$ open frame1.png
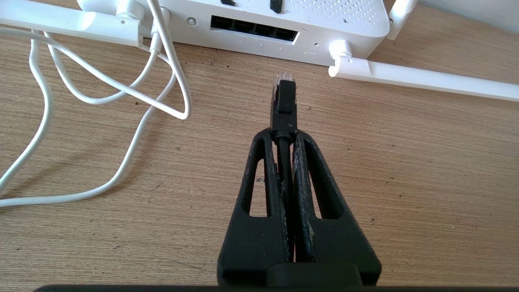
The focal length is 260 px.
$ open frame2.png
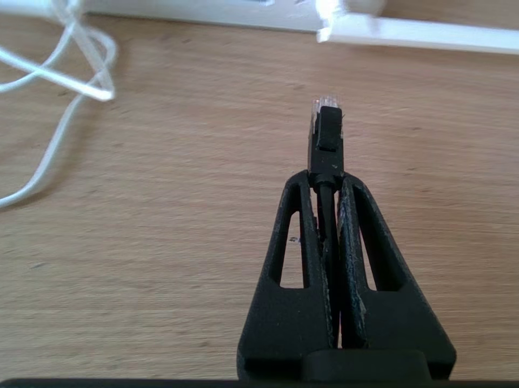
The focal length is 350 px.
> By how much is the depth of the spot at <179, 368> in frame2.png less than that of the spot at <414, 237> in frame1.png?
1.4 in.
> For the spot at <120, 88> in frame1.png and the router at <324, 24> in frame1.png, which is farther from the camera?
The router at <324, 24> in frame1.png.
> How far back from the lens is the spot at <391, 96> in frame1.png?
Roughly 7.8 in.
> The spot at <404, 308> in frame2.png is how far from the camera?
Roughly 2.8 in.
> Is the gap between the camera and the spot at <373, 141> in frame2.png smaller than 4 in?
No.
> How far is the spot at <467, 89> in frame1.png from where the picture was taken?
Roughly 7.4 in.
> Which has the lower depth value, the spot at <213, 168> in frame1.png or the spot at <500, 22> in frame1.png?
The spot at <213, 168> in frame1.png.
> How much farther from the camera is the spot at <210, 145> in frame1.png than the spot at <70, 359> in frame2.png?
1.1 in.
